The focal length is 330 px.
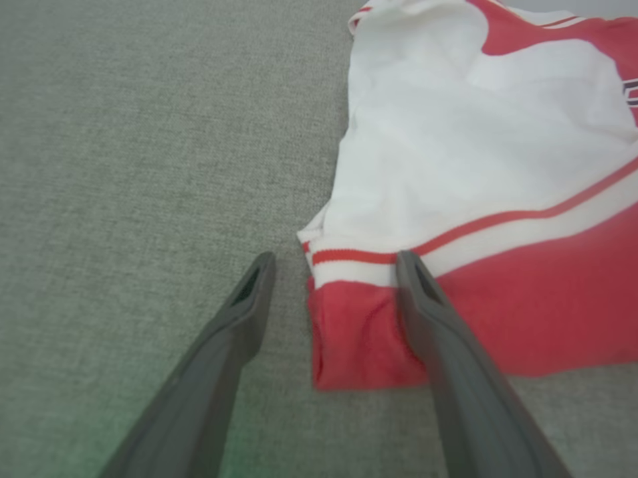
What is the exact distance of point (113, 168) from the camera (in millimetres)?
118

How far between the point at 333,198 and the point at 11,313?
105mm

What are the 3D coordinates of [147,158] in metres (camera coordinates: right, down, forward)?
(-0.063, -0.030, 0.121)

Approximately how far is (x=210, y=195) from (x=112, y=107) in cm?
6.1

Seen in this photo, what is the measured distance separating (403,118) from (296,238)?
7.4 cm

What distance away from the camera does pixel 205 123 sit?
0.133m

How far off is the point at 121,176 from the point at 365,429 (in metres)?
0.116

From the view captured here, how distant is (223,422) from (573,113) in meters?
0.192

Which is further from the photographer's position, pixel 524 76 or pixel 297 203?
pixel 524 76

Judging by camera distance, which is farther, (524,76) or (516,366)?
(524,76)

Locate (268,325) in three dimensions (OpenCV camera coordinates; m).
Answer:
(-0.015, 0.026, 0.097)

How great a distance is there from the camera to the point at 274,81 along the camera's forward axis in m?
0.149

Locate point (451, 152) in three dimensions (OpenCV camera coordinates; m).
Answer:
(0.056, -0.036, 0.134)

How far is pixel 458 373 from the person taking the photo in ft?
0.216

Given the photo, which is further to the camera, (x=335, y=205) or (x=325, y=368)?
(x=335, y=205)

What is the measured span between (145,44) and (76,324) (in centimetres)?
13.6

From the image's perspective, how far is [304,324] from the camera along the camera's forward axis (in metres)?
0.099

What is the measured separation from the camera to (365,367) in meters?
0.094

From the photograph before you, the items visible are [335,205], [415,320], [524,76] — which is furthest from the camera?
[524,76]

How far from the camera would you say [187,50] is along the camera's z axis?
157 millimetres

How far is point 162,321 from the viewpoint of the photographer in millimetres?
95

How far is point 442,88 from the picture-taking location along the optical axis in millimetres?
148

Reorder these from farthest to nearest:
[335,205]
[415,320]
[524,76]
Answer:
[524,76] > [335,205] > [415,320]
